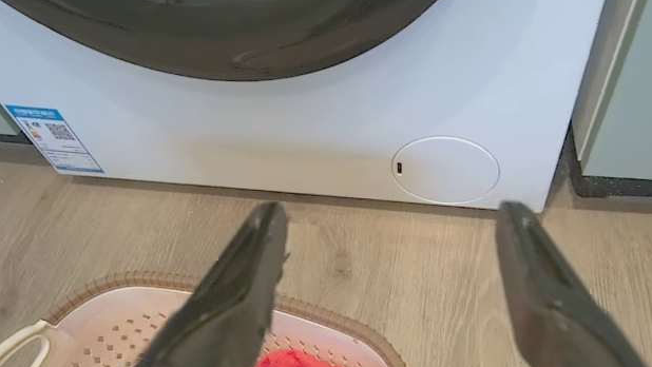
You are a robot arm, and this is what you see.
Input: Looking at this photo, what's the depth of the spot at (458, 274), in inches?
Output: about 22.2 in
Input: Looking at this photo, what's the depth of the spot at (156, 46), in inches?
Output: about 16.8 in
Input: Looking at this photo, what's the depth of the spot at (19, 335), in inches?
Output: about 16.4 in
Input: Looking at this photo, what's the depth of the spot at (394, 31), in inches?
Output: about 14.0 in
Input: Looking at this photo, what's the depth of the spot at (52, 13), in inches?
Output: about 16.8 in
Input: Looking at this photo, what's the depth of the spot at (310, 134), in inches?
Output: about 20.9 in
